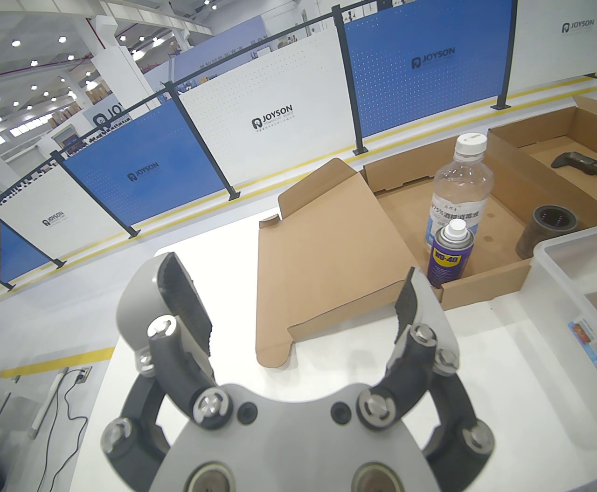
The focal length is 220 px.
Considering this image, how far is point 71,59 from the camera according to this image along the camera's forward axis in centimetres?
239.5

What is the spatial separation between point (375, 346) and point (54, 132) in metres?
4.214

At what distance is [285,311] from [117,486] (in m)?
0.350

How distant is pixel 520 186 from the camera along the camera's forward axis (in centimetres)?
33.3

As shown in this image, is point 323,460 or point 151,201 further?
point 151,201

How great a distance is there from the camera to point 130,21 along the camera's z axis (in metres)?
2.326

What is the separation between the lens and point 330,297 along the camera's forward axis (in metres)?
0.336

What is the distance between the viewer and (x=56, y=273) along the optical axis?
2.890 metres

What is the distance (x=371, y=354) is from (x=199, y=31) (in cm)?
361.7

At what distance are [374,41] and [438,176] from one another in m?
2.237

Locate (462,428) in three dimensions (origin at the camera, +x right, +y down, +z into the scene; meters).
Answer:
(0.051, 0.052, 0.062)

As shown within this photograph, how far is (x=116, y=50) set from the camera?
2261mm

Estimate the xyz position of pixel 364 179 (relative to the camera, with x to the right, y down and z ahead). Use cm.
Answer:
(15.6, -16.5, 48.4)

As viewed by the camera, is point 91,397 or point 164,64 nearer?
point 91,397

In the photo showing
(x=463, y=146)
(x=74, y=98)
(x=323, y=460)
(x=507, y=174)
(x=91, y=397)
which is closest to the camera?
(x=323, y=460)

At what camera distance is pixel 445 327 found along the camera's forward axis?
8.6cm

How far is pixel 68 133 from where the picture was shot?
8.498 feet

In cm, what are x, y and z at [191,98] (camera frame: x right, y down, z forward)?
(-90.3, -139.9, 192.4)

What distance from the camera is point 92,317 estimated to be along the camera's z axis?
190.5 centimetres

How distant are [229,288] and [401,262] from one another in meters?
0.330

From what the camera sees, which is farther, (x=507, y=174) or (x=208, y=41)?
(x=208, y=41)

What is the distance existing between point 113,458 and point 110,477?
1.385 feet

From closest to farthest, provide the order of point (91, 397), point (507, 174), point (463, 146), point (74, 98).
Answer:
point (463, 146) < point (507, 174) < point (91, 397) < point (74, 98)
